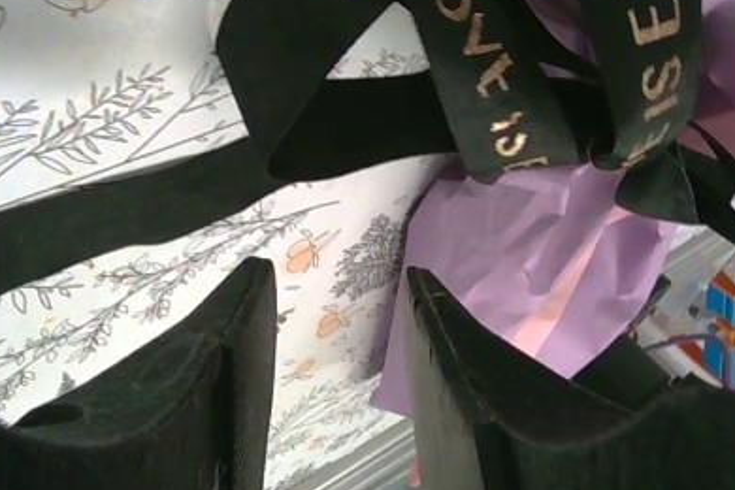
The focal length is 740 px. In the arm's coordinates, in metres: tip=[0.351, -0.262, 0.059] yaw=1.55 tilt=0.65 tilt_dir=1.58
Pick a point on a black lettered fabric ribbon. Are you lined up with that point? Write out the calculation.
Black lettered fabric ribbon: pixel (492, 102)
Going straight down, the gripper lands at: (213, 138)
Gap right in the picture ≈ 0.043 m
Gap up in the picture ≈ 0.022 m
Picture right, in the arm's axes = (cos(yaw), sin(yaw)) = (cos(1.55), sin(1.55)) = (0.021, 1.000)
Picture up, in the arm's axes = (-sin(yaw), cos(yaw)) = (-1.000, 0.021)
Move = gap right × picture right + gap up × picture up = 0.043 × (0.021, 1.000) + 0.022 × (-1.000, 0.021) = (-0.021, 0.043) m
Target = tip + move = (0.351, -0.262) + (-0.021, 0.043) = (0.330, -0.219) m
Length of the move = √((-0.021)² + 0.043²) = 0.048 m
Lined up (within 0.02 m)? 0.048 ≥ 0.02, so no
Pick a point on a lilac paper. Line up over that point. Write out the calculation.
Lilac paper: pixel (551, 266)
Going straight down, the gripper lands at: (213, 138)
Gap right in the picture ≈ 0.099 m
Gap up in the picture ≈ -0.090 m
Picture right, in the arm's axes = (cos(yaw), sin(yaw)) = (cos(1.55), sin(1.55)) = (0.021, 1.000)
Picture up, in the arm's axes = (-sin(yaw), cos(yaw)) = (-1.000, 0.021)
Move = gap right × picture right + gap up × picture up = 0.099 × (0.021, 1.000) + (-0.090) × (-1.000, 0.021) = (0.092, 0.097) m
Target = tip + move = (0.351, -0.262) + (0.092, 0.097) = (0.443, -0.165) m
Length of the move = √(0.092² + 0.097²) = 0.134 m
Already lined up (within 0.02 m)? 0.134 ≥ 0.02, so no
